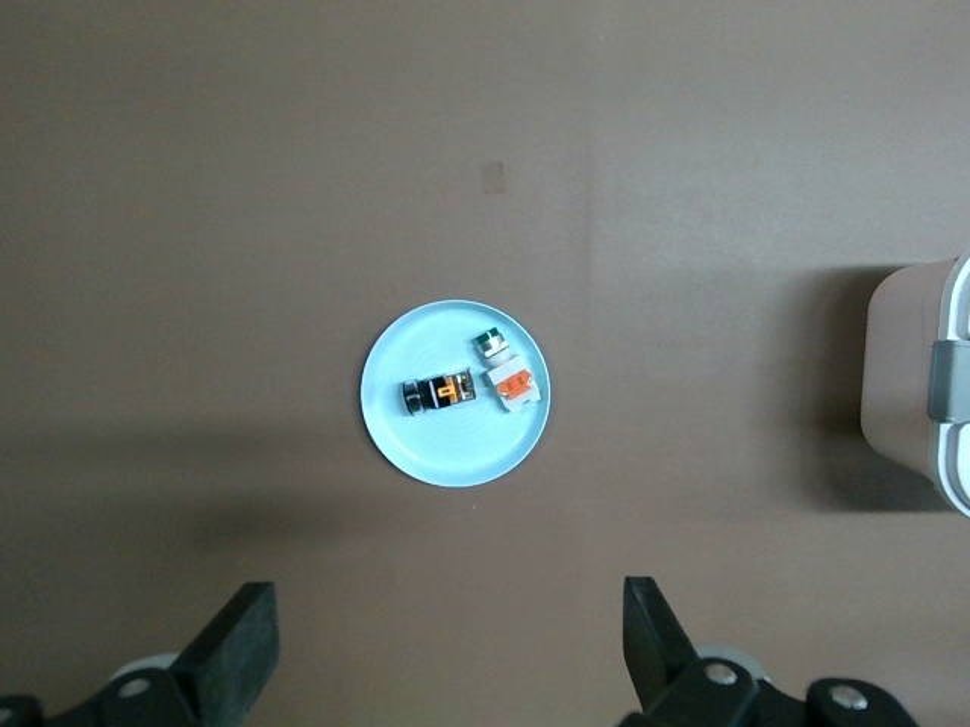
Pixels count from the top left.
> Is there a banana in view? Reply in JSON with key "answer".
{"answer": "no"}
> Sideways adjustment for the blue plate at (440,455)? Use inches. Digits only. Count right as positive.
-1.6
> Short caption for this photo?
Two small items on a light blue plate
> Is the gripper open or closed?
Open, fingers spread apart
